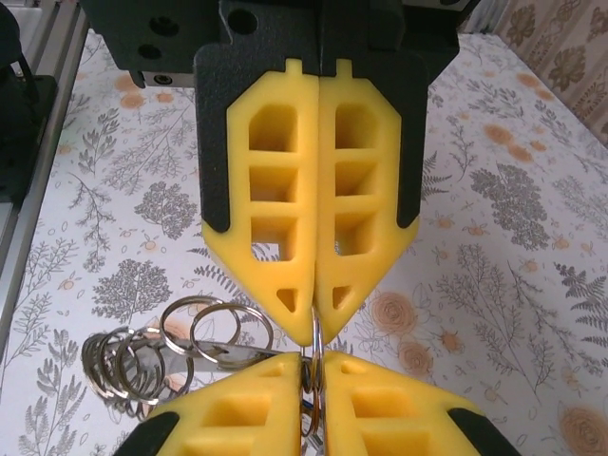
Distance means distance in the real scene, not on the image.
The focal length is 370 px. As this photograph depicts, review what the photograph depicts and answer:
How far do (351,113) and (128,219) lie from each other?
32.5cm

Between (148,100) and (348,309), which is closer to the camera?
(348,309)

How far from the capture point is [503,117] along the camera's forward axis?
1.751 ft

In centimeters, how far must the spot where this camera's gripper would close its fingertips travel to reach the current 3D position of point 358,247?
3.3

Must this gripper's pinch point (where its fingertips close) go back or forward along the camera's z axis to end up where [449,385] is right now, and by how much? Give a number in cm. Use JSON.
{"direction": "forward", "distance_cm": 20.4}

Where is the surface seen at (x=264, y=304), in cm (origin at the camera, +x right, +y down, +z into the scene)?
(-1.0, 1.8, 8.6)

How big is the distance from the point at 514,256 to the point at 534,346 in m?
0.095

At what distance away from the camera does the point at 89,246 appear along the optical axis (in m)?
0.334

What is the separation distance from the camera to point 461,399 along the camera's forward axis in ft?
0.218

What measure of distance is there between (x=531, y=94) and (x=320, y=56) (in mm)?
636

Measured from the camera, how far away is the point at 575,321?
346 millimetres

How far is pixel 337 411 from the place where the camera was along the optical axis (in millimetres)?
63

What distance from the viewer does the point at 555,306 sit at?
1.158 feet

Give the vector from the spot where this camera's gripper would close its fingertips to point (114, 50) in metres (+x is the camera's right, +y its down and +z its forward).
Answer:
(-0.052, -0.082, 0.003)

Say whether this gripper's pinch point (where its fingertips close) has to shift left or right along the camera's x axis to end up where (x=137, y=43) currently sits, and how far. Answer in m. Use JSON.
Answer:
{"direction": "left", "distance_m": 0.045}

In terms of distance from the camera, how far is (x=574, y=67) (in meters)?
0.591

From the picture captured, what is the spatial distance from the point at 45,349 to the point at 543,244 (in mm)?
476

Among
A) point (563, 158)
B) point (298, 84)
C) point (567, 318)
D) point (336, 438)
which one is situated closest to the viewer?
point (336, 438)

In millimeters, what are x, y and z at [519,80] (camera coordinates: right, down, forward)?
(349, -242, 604)

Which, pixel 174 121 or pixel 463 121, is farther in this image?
pixel 463 121

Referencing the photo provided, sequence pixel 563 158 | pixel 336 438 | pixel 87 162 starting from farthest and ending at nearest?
pixel 563 158 → pixel 87 162 → pixel 336 438

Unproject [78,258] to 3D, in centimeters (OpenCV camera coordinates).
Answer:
(-20.2, 2.8, 32.5)

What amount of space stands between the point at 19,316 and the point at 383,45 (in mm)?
339

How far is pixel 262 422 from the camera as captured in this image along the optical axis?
72 millimetres

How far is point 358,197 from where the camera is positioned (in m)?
0.087

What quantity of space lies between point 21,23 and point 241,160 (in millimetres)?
664
